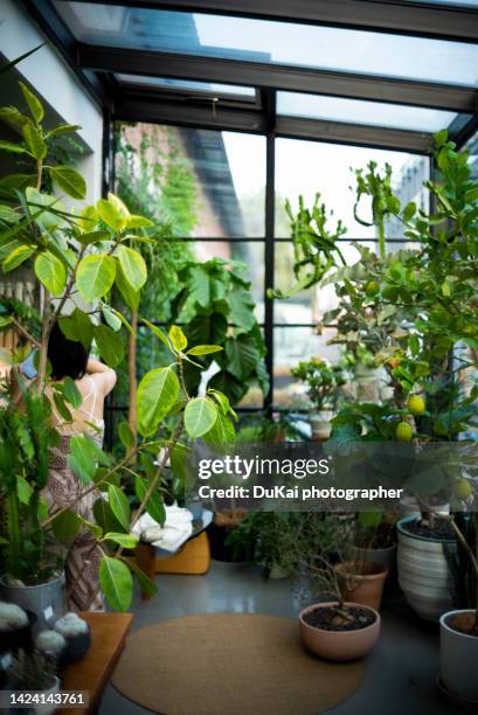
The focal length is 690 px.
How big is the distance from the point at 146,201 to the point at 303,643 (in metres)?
3.75

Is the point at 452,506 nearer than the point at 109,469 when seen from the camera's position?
No

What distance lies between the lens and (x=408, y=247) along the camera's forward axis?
5680mm

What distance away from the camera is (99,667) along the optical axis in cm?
159

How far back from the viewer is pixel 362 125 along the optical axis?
5.45 meters

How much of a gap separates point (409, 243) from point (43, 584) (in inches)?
190

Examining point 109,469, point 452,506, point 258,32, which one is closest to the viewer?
point 109,469

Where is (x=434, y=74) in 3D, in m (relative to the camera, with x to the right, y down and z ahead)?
(1.19, -1.73, 4.24)

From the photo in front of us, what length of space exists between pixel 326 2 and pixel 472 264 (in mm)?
2216

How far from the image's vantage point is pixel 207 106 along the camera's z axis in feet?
18.4

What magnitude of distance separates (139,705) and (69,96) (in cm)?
367

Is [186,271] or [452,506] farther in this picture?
[186,271]

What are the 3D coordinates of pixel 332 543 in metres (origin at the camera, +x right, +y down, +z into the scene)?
(0.45, 0.90, 3.35)

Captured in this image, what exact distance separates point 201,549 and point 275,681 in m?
1.50

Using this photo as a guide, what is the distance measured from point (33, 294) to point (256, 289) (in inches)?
74.9

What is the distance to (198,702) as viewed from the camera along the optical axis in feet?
9.13

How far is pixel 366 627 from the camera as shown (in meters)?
3.05

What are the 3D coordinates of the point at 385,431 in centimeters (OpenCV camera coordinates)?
(59, 30, 280)

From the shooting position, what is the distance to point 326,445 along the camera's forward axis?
3.07 m

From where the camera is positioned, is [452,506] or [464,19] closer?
[452,506]

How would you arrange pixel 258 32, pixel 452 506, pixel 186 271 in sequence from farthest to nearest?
1. pixel 186 271
2. pixel 258 32
3. pixel 452 506

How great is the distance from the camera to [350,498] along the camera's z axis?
3.37m

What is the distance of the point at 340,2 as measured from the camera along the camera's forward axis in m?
3.55
